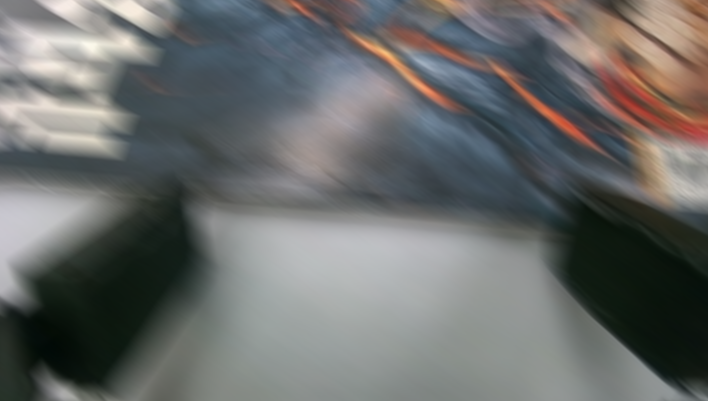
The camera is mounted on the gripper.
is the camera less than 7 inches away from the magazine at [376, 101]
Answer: Yep
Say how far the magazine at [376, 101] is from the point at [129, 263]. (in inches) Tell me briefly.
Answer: I'd say 3.1 inches.
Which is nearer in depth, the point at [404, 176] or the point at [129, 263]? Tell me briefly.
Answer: I'd say the point at [129, 263].
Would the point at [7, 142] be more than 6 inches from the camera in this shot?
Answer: Nope
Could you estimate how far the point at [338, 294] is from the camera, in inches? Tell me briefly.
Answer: I'd estimate 3.9 inches.
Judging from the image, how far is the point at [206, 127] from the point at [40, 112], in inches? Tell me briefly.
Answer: It comes to 1.9 inches.
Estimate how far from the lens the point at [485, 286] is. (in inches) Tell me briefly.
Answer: Approximately 3.9 inches.
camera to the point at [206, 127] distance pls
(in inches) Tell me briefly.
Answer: 3.9 inches or so.
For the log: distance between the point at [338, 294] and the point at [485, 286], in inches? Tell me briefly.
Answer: Somewhere around 1.6 inches.
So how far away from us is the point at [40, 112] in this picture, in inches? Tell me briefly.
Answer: Close to 4.0 inches.
